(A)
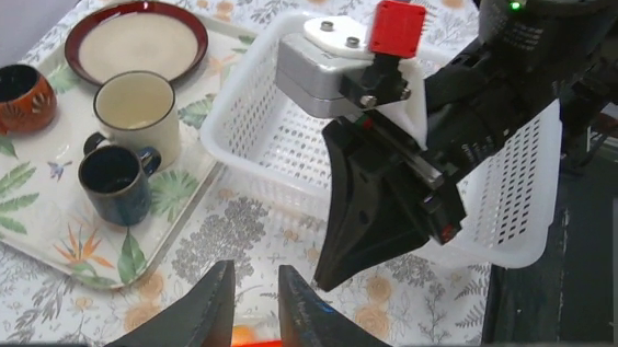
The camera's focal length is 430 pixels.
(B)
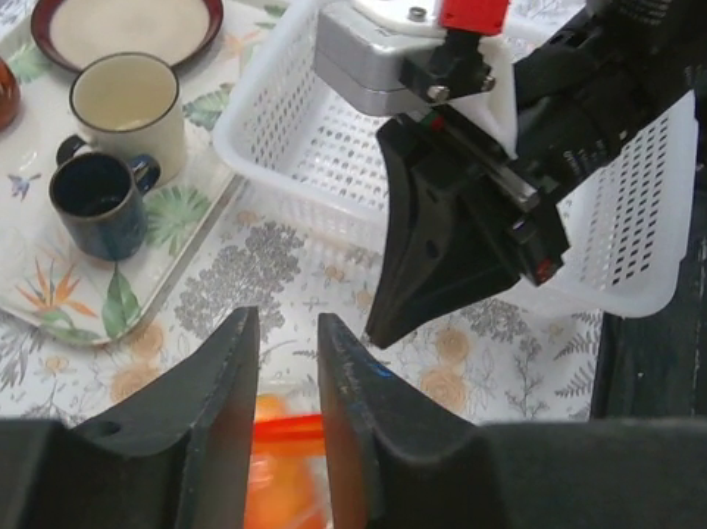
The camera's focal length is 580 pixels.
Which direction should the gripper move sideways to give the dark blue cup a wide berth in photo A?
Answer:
right
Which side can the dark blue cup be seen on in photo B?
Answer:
left
